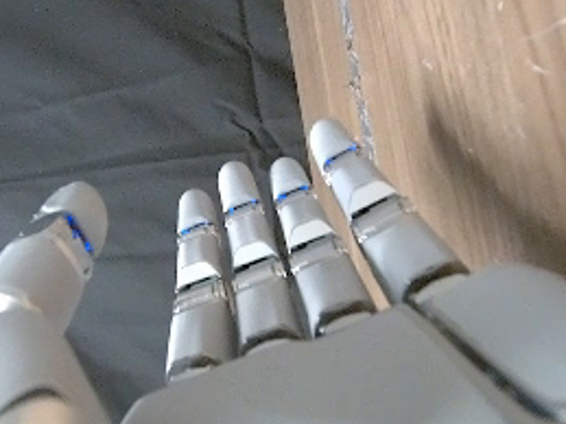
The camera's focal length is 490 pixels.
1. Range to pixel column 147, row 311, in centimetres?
58.0 centimetres
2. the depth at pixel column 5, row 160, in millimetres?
597 millimetres
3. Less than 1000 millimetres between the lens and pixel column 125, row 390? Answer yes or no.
yes
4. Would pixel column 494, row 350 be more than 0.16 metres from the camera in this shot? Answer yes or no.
no
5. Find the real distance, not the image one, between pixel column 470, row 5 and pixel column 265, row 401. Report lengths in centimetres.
14.4 centimetres
